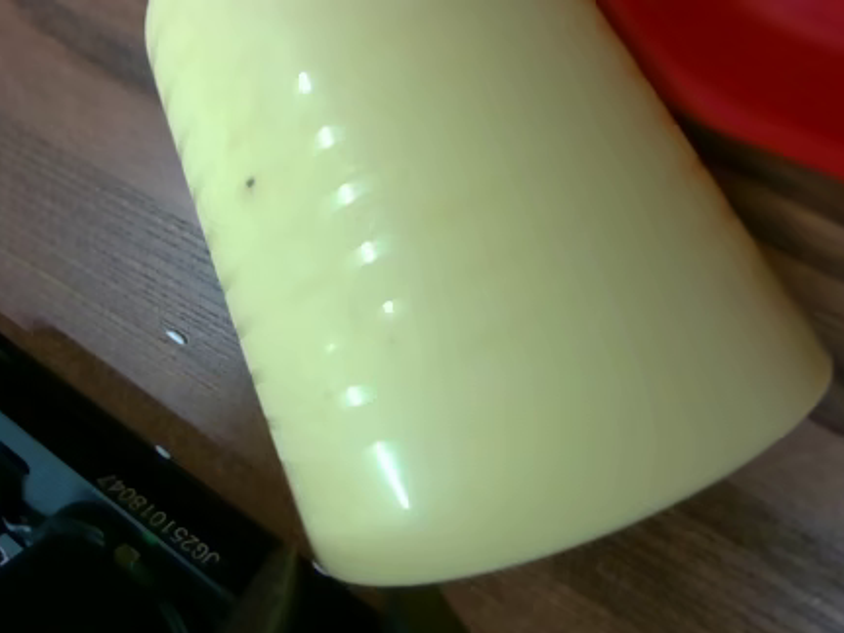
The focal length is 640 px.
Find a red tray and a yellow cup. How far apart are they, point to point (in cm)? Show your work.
Red tray: at (829, 79), depth ~ 8.8 cm
Yellow cup: at (534, 354), depth ~ 7.5 cm
Difference across the image ~ 6.0 cm
Depth difference = 8.8 - 7.5 = 1.3 cm
Distance = sqrt(difference across the image**2 + depth difference**2) = sqrt(6.0**2 + 1.3**2) = 6.1 cm
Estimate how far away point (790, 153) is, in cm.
8.6
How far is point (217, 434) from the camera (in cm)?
19.1
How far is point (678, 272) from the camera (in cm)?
7.6
